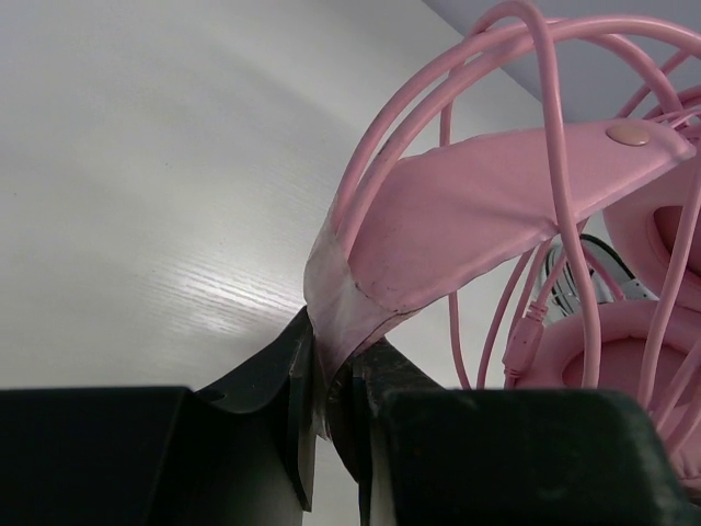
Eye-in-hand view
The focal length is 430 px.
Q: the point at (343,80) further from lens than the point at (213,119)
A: yes
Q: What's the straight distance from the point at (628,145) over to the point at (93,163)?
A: 285 mm
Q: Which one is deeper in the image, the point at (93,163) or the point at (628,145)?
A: the point at (93,163)
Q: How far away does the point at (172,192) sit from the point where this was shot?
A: 290 mm
